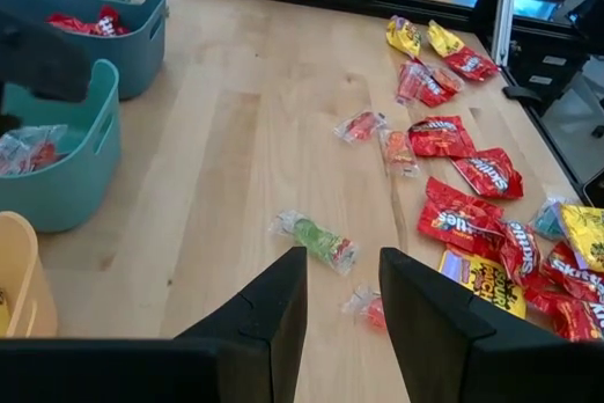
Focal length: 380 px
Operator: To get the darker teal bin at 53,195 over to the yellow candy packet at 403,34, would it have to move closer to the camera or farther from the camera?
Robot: farther
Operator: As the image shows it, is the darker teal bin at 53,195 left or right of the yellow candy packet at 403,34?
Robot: left
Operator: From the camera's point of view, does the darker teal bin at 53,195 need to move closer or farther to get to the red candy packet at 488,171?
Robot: farther
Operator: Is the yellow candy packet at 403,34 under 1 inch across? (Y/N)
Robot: N
